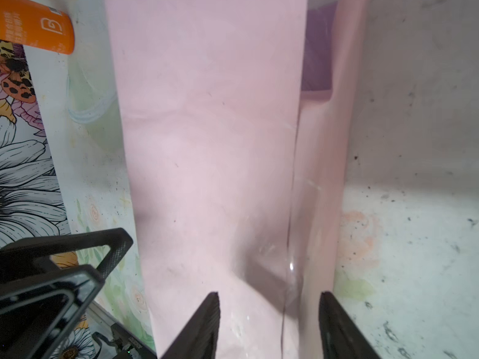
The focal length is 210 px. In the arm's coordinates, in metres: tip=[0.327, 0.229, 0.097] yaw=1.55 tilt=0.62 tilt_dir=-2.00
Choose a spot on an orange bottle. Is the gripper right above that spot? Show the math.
Orange bottle: pixel (40, 26)
Going straight down, the gripper lands at: (267, 303)
Offset right in the image ~ -0.384 m
Offset up in the image ~ 0.205 m
Image right, in the arm's axes = (cos(yaw), sin(yaw)) = (cos(1.55), sin(1.55)) = (0.021, 1.000)
Image up, in the arm's axes = (-sin(yaw), cos(yaw)) = (-1.000, 0.021)
Move = offset right * image right + offset up * image up = -0.384 * (0.021, 1.000) + 0.205 * (-1.000, 0.021) = (-0.213, -0.380) m
Goal = tip + move = (0.327, 0.229) + (-0.213, -0.380) = (0.114, -0.151) m
Length of the move = sqrt((-0.213)**2 + (-0.380)**2) = 0.436 m
Lined up (within 0.02 m)? 0.436 >= 0.02, so no
